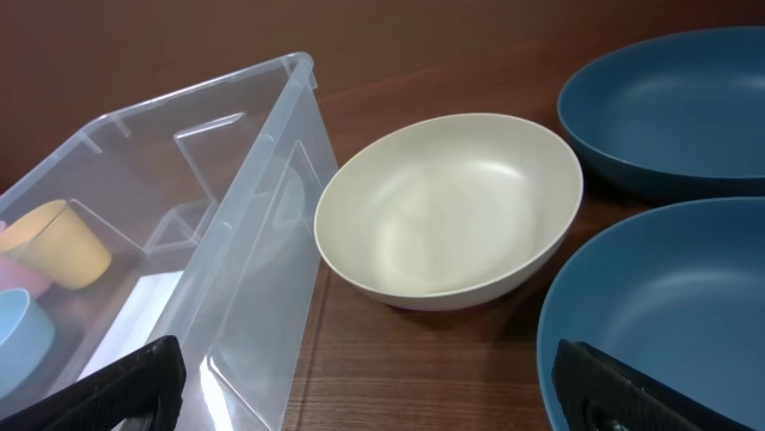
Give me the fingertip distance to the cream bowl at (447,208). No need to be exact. 258 millimetres
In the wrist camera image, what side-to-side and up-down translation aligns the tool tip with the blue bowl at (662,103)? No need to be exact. right: 253 millimetres, up: 18 millimetres
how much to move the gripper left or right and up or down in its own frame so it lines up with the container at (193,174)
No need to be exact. left: 216 millimetres, down: 71 millimetres
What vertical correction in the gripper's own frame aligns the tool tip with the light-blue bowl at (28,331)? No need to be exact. down: 160 millimetres
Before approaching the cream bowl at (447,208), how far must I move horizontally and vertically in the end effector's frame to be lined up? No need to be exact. right: 59 millimetres, down: 67 millimetres
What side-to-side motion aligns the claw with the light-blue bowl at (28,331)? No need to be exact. left: 307 millimetres
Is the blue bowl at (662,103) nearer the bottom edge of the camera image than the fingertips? no
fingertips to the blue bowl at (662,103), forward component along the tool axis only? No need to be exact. 285 millimetres
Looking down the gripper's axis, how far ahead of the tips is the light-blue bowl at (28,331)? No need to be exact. 188 millimetres
